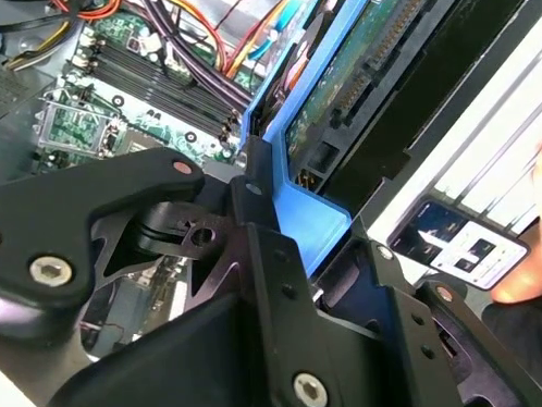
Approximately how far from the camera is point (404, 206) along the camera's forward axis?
0.490 meters

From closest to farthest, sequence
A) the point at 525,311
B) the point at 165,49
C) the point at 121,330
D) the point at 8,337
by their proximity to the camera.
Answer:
the point at 8,337
the point at 165,49
the point at 121,330
the point at 525,311

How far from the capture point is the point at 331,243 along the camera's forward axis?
13.1 cm

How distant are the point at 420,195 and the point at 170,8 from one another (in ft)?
1.061

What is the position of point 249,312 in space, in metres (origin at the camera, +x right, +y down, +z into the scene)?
(-0.004, 0.020, 0.077)

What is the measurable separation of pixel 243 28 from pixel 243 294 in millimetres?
355

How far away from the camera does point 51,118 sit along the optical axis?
387 mm

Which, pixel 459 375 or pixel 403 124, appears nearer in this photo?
pixel 459 375

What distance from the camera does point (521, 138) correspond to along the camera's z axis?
45.5 cm

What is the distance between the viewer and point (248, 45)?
1.074ft

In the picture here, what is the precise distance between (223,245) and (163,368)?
49mm

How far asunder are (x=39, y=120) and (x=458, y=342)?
396 mm

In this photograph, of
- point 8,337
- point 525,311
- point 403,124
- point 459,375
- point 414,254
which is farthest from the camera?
point 525,311

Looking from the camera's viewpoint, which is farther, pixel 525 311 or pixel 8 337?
pixel 525 311

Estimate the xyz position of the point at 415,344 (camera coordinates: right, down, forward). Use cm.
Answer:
(2.9, 2.8, 8.6)

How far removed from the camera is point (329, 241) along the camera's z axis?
0.130 meters

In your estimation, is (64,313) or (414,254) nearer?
(64,313)

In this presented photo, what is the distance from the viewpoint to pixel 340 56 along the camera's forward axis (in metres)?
0.141

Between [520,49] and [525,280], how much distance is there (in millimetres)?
323

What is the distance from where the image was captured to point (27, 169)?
16.97 inches

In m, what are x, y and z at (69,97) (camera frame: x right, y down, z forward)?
(-0.186, -0.098, 0.393)

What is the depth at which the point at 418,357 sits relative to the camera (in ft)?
0.271

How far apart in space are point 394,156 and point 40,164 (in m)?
0.406
